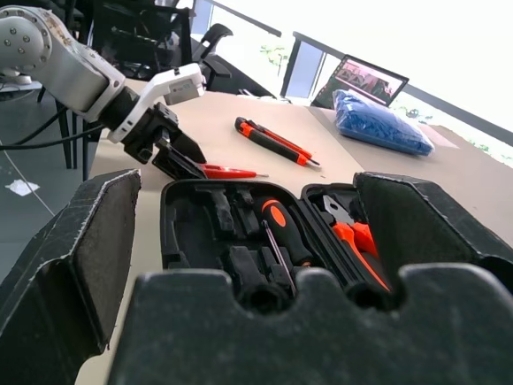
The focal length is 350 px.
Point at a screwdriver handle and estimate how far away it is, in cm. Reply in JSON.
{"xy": [271, 210], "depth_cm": 34.2}
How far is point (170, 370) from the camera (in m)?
0.041
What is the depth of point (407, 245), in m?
0.076
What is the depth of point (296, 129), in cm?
63.2
